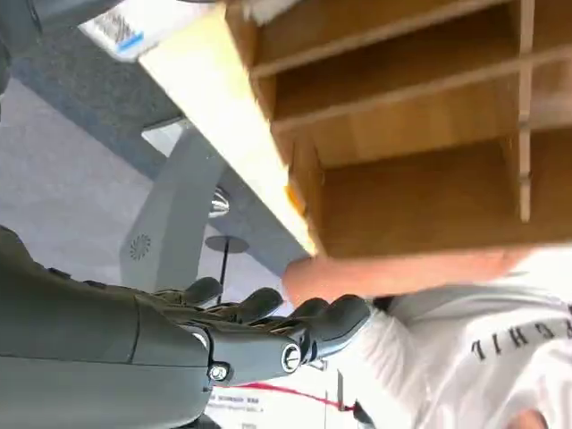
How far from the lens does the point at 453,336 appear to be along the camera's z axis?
68.0 cm

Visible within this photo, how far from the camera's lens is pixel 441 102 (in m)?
0.204

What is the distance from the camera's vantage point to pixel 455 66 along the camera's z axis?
0.499 ft

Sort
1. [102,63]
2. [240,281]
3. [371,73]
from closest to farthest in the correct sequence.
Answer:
[371,73], [102,63], [240,281]

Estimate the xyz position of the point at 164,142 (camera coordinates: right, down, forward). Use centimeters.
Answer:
(-48.7, -28.8, 151.3)

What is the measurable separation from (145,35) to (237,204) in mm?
1820

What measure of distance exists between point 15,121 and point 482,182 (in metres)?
1.772

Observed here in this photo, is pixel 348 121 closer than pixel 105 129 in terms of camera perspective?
Yes

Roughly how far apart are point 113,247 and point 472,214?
9.356 feet

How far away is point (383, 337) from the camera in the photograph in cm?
66.5

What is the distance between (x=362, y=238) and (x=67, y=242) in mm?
2985

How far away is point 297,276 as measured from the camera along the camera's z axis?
22.47 inches

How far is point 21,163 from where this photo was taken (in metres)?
1.753

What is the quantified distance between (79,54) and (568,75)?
4.364 feet

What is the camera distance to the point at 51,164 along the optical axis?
1.757 m

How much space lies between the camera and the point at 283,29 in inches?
6.50

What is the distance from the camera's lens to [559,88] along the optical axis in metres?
0.187

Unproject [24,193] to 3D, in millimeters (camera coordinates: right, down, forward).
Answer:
(-1474, -119, 2045)

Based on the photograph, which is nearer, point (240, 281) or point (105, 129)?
point (105, 129)

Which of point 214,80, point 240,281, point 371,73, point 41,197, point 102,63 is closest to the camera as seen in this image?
point 371,73

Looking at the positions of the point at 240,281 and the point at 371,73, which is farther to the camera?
the point at 240,281

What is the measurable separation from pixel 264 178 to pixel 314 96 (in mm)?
237

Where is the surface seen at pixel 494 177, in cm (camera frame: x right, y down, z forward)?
(10.4, -1.9, 20.3)
